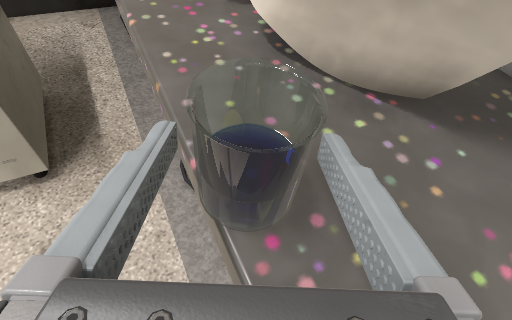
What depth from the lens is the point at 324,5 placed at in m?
0.236

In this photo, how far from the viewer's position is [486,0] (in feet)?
0.565

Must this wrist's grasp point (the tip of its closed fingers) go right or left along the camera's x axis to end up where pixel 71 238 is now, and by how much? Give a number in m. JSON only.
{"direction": "left", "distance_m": 0.047}

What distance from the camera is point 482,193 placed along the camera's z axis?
205mm

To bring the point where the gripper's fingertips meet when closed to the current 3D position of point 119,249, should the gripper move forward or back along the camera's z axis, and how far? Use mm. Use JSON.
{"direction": "back", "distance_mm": 78}

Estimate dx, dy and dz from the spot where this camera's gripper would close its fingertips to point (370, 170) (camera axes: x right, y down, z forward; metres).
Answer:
(0.055, 0.016, -0.036)

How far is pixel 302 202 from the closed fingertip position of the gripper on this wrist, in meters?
0.054

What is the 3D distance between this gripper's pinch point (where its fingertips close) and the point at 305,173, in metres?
0.054

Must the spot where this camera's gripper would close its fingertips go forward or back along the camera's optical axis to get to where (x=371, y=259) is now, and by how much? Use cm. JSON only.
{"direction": "back", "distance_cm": 7.1}

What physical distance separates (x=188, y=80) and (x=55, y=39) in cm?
210.7

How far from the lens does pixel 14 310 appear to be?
61mm

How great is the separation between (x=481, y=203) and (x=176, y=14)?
1.080 ft

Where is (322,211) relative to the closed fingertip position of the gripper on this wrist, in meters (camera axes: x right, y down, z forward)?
(0.045, 0.043, 0.016)

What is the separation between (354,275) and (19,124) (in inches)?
48.35

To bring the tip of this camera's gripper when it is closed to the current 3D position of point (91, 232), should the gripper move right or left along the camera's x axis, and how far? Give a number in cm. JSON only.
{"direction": "left", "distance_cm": 4.3}

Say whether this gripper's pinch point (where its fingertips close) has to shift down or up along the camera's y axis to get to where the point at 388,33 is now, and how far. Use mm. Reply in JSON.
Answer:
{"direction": "up", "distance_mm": 83}

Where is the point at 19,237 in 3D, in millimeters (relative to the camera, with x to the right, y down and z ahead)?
(-854, 280, 1061)

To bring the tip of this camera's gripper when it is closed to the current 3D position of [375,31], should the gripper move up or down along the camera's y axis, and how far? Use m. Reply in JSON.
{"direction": "up", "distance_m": 0.086}

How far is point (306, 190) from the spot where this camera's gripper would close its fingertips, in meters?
0.054

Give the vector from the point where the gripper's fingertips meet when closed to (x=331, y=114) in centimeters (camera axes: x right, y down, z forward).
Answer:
(6.6, -2.6, 7.4)
